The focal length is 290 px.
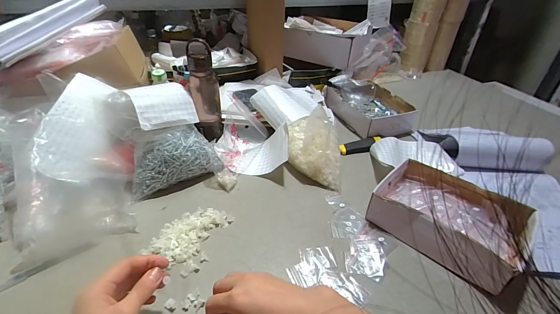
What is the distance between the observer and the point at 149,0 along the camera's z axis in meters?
0.826

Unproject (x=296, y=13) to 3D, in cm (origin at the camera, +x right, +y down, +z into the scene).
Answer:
(5.7, -50.4, 100.2)

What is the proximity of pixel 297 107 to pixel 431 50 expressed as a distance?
2.711 feet

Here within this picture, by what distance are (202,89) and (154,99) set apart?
0.305ft

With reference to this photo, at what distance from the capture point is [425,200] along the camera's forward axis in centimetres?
50.9

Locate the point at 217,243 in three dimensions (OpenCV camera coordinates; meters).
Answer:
(-0.106, 0.148, 0.485)

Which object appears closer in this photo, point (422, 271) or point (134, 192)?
point (422, 271)

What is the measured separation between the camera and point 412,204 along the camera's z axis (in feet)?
1.687

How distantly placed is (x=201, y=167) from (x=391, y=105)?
0.590m

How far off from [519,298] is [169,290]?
0.517 meters

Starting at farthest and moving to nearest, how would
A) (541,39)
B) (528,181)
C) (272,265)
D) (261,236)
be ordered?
(541,39) > (528,181) > (261,236) > (272,265)

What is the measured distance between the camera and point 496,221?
1.647 ft

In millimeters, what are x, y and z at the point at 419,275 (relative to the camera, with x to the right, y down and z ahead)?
(225, 193, 462)

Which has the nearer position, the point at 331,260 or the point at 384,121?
the point at 331,260

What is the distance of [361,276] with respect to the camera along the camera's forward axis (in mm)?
444

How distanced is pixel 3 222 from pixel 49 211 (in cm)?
8.6

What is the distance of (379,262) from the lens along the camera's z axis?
0.458 meters

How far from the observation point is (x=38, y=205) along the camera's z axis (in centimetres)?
49.2

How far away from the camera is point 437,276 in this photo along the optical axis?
0.459 metres

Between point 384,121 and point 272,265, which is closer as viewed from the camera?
point 272,265

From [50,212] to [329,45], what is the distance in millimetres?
831

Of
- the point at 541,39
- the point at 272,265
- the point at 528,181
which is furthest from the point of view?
the point at 541,39

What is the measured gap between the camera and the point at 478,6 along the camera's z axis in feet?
4.265
